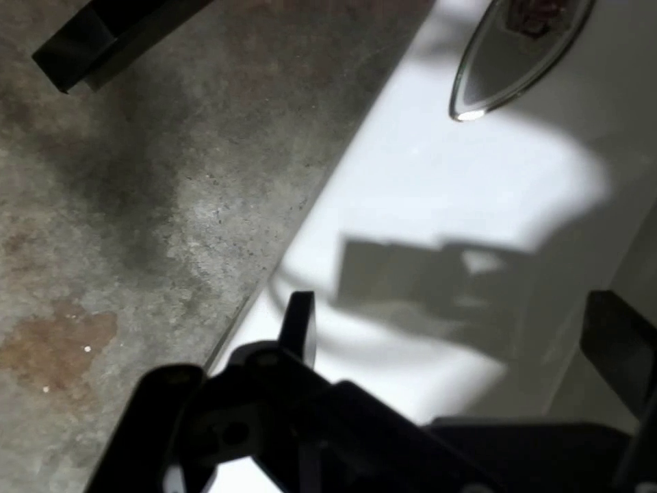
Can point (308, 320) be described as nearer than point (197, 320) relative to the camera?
Yes

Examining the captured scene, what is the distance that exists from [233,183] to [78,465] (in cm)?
68.4

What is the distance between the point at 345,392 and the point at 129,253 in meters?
1.04

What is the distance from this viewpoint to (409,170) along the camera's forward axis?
0.21 meters

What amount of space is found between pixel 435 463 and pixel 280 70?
1037 millimetres

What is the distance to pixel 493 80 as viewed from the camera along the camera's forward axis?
193 millimetres

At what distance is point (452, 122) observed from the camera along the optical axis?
20.2 cm

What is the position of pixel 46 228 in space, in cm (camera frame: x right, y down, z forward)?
(-56.8, -3.7, 105.1)

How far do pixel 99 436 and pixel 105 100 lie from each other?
699 millimetres

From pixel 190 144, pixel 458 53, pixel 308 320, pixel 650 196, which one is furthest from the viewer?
pixel 190 144

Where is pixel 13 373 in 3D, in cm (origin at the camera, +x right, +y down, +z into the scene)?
(-64.8, 26.2, 107.5)

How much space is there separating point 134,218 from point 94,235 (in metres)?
0.09

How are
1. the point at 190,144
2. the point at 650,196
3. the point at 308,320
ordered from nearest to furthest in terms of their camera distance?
the point at 308,320, the point at 650,196, the point at 190,144

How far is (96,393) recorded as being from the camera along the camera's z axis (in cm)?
108.3

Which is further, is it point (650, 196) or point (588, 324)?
point (650, 196)

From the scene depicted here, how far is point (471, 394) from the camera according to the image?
0.19 metres

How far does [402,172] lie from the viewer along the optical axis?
209 mm

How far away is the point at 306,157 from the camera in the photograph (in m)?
1.04

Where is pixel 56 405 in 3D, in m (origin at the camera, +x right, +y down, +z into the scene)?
(-0.567, 0.333, 1.083)

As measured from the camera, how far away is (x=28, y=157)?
1.04m

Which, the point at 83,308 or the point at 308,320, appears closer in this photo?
the point at 308,320

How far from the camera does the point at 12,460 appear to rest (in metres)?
1.09

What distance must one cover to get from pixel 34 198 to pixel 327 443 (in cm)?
113.1
